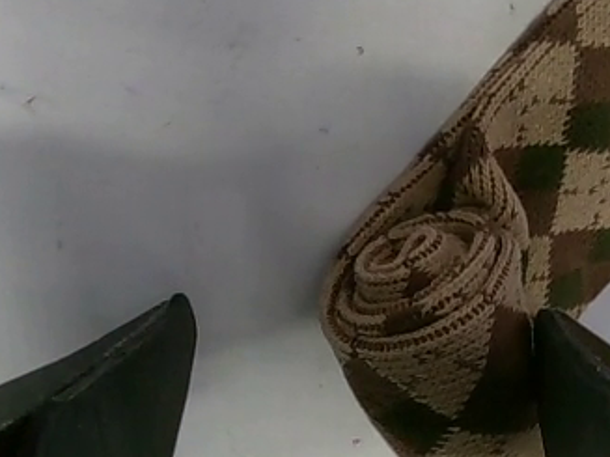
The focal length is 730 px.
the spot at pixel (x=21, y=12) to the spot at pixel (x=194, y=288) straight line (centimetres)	6.2
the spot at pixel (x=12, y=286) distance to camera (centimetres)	14.0
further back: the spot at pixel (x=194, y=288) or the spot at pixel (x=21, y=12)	spot at pixel (x=194, y=288)
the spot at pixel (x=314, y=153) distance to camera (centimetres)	14.9
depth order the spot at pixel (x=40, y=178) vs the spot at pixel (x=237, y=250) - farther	spot at pixel (x=237, y=250)
